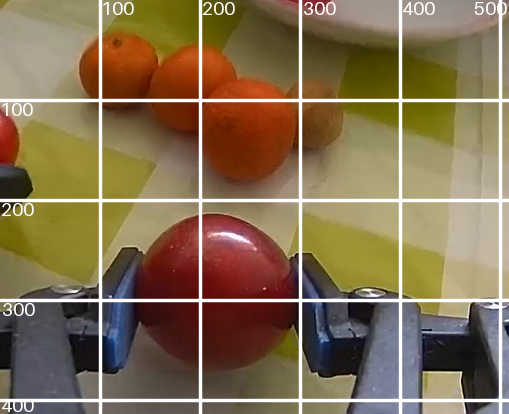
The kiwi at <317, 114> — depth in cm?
20.7 cm
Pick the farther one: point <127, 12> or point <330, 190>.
point <127, 12>
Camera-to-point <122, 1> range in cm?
26.6 cm
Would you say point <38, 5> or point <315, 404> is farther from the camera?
point <38, 5>
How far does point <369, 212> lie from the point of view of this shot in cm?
20.8 cm
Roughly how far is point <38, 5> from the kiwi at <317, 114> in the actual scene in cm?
15.5 cm
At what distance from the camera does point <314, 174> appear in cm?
21.6 cm
